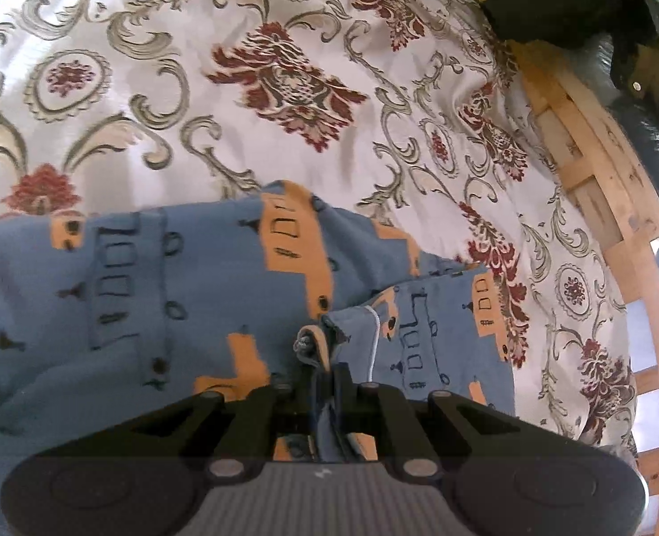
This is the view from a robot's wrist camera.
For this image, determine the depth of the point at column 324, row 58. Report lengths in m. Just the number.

0.343

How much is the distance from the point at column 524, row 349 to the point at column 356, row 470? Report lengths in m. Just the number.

0.337

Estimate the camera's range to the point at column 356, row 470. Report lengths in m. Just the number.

0.058

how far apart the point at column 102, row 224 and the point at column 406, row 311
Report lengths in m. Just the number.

0.176

